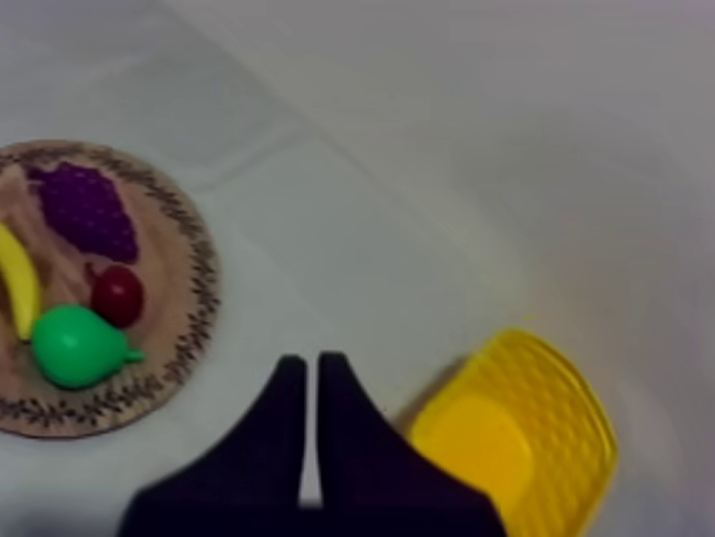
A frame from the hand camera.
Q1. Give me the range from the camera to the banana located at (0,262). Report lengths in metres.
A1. 0.39

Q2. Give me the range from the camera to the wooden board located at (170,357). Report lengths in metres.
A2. 0.44

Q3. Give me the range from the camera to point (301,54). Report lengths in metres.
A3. 0.66

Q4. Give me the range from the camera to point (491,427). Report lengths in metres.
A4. 0.54

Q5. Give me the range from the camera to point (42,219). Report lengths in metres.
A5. 0.46

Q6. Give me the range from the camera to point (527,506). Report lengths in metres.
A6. 0.49

